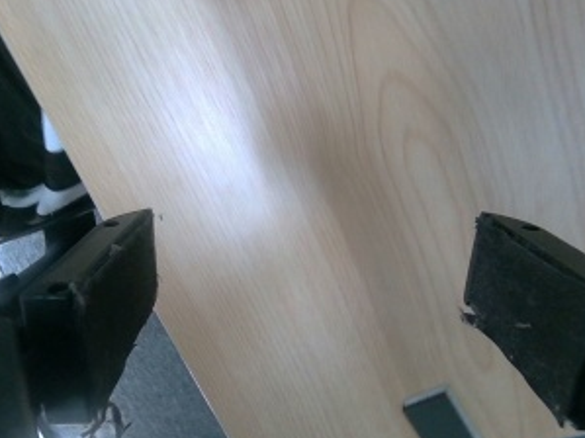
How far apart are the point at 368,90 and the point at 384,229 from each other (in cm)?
5.2

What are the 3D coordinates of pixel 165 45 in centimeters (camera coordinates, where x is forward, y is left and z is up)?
(15.1, 4.6, 6.3)

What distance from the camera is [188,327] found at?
0.186 meters

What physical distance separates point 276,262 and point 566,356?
0.114 meters

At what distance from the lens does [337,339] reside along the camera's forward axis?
18.3 centimetres

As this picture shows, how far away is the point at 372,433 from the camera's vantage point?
0.196 meters

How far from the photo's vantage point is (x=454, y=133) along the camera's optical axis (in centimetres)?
15.4

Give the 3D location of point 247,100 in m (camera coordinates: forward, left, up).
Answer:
(0.155, 0.017, 0.043)

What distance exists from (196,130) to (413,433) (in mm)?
163

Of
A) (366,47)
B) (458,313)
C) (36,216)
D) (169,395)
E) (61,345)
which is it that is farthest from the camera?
(169,395)

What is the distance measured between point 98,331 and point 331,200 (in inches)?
4.29

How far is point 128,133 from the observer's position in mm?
162

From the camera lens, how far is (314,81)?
15.1cm

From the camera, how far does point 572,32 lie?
14.2 cm

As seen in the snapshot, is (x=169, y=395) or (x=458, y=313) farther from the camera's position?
(x=169, y=395)

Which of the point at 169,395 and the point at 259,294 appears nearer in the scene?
the point at 259,294

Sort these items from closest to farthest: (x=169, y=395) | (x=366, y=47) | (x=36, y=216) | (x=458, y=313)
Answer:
1. (x=366, y=47)
2. (x=458, y=313)
3. (x=36, y=216)
4. (x=169, y=395)

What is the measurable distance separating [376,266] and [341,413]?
0.241 ft

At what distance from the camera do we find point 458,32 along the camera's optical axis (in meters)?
0.144

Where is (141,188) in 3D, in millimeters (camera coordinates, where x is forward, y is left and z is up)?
(168, 61, 12)

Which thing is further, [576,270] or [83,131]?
[83,131]

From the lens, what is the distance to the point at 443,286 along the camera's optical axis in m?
0.172

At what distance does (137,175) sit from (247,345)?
0.284 feet
